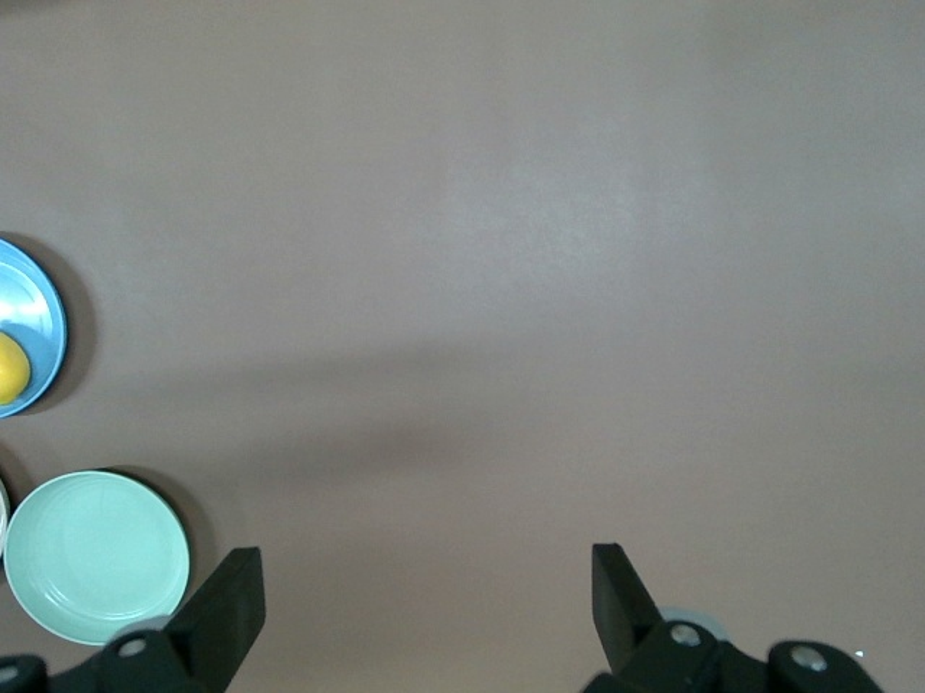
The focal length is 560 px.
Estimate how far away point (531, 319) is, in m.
0.594
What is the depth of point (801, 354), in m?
0.596
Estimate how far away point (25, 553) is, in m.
0.619
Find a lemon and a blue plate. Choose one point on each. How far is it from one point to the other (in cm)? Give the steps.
Lemon: at (9, 368), depth ≈ 56.5 cm
Blue plate: at (36, 311), depth ≈ 58.7 cm
Offset across the image ≈ 6.2 cm
Depth offset = 58.7 - 56.5 = 2.2 cm
Distance = √(offset across the image² + depth offset²) = √(6.2² + 2.2²) = 6.6 cm
